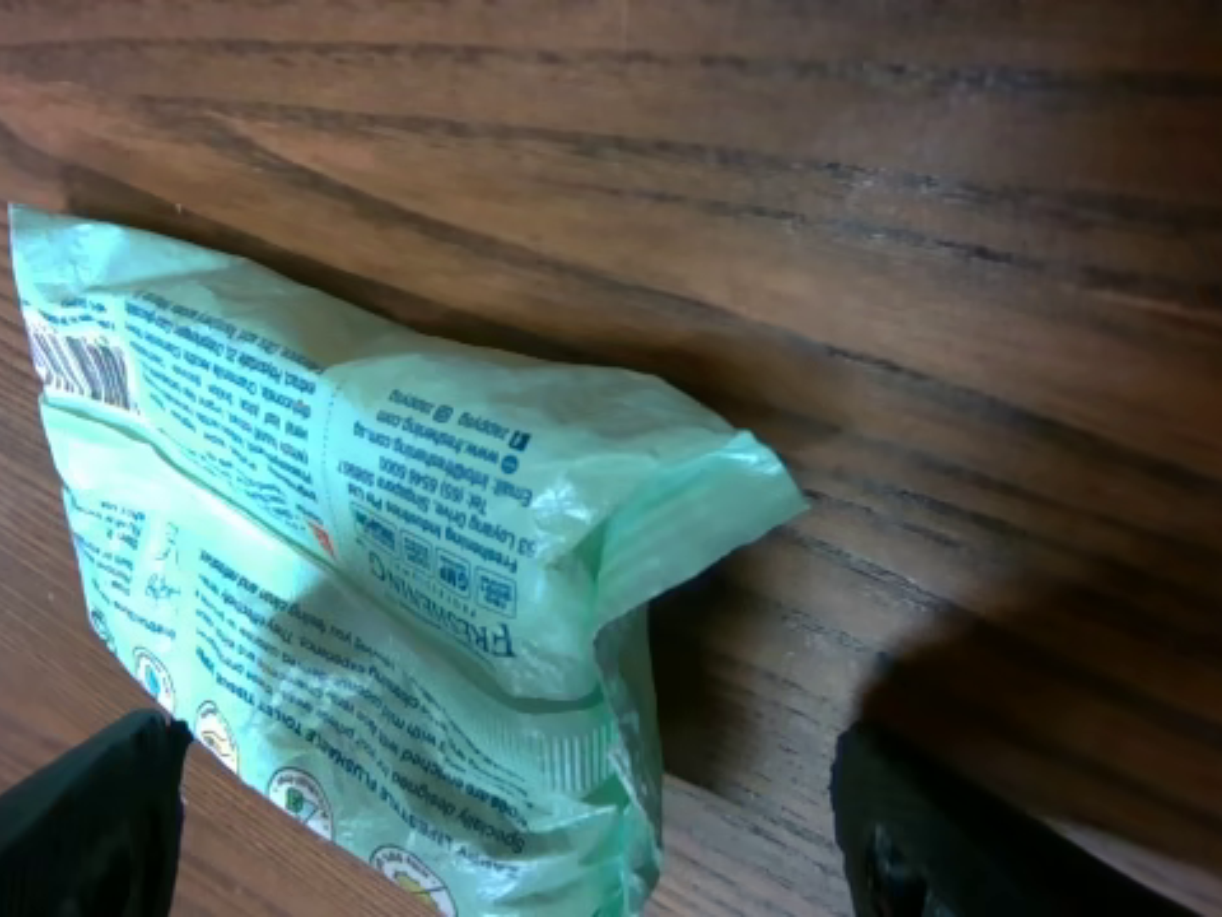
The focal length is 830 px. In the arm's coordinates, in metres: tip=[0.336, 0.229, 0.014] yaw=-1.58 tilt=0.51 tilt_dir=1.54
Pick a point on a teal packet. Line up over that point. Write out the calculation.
Teal packet: pixel (393, 510)
Where the gripper would land: (527, 757)
Gap right in the picture ≈ -0.010 m
Gap up in the picture ≈ 0.032 m
Picture right, in the arm's axes = (cos(yaw), sin(yaw)) = (cos(-1.58), sin(-1.58)) = (-0.009, -1.000)
Picture up, in the arm's axes = (-sin(yaw), cos(yaw)) = (1.000, -0.009)
Move = gap right × picture right + gap up × picture up = -0.010 × (-0.009, -1.000) + 0.032 × (1.000, -0.009) = (0.032, 0.010) m
Goal = tip + move = (0.336, 0.229) + (0.032, 0.010) = (0.368, 0.239) m
Distance to move = √(0.032² + 0.010²) = 0.034 m
Already lined up (within 0.02 m)? 0.034 ≥ 0.02, so no
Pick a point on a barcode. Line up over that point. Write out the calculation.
Barcode: pixel (82, 368)
Where the gripper would land: (527, 757)
Gap right in the picture ≈ -0.076 m
Gap up in the picture ≈ 0.033 m
Picture right, in the arm's axes = (cos(yaw), sin(yaw)) = (cos(-1.58), sin(-1.58)) = (-0.009, -1.000)
Picture up, in the arm's axes = (-sin(yaw), cos(yaw)) = (1.000, -0.009)
Move = gap right × picture right + gap up × picture up = -0.076 × (-0.009, -1.000) + 0.033 × (1.000, -0.009) = (0.034, 0.076) m
Goal = tip + move = (0.336, 0.229) + (0.034, 0.076) = (0.370, 0.305) m
Distance to move = √(0.034² + 0.076²) = 0.083 m
Already lined up (within 0.02 m)? 0.083 ≥ 0.02, so no
